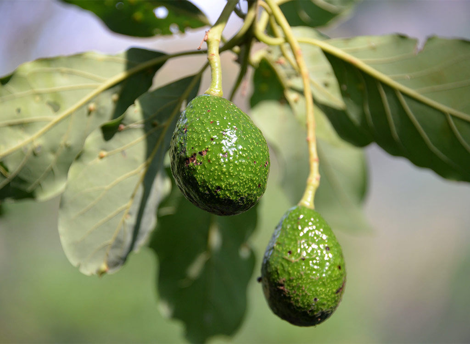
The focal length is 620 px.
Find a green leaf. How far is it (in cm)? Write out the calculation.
Location: (120, 181)
Edge pixels: (78, 267), (176, 81)
Size in the image = sqrt((176 - 78)^2 + (267 - 81)^2) = 210 px
True size ≈ 17.7 cm
Distance = focal length * true size / size in the image = 620 * 17.7 / 210 = 52.3 cm
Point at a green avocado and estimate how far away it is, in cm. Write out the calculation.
Location: (303, 268)
Edge pixels: (302, 206), (304, 325)
Size in the image = sqrt((304 - 302)^2 + (325 - 206)^2) = 119 px
True size ≈ 8.8 cm
Distance = focal length * true size / size in the image = 620 * 8.8 / 119 = 45.8 cm
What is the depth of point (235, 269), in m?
0.686
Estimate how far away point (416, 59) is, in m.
0.532
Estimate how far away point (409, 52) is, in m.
0.535
